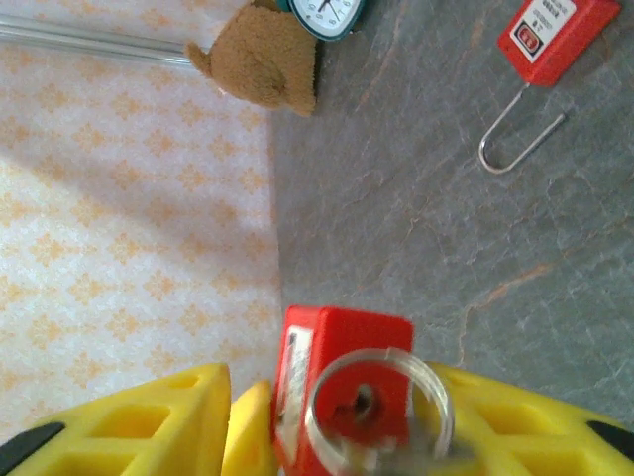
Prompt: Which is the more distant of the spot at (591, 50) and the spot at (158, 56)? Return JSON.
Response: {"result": "spot at (158, 56)"}

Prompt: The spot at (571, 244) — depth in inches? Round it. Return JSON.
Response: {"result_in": 8}

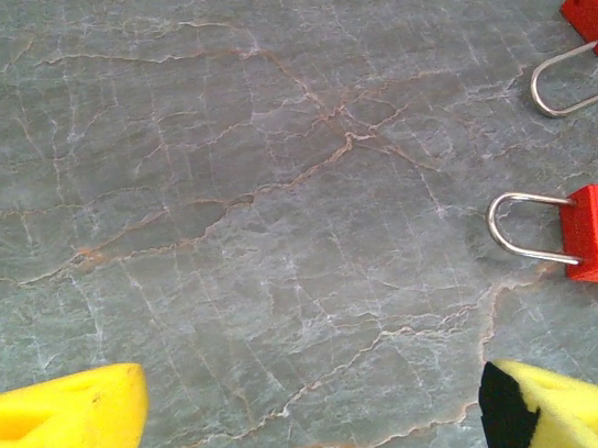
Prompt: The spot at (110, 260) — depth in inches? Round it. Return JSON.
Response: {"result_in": 7}

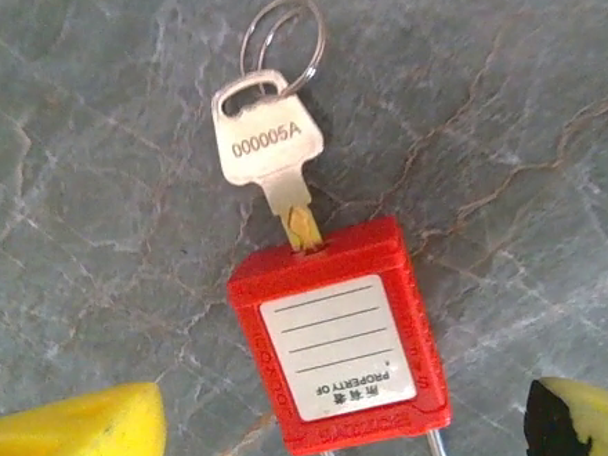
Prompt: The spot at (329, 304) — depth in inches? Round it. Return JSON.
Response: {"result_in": 5}

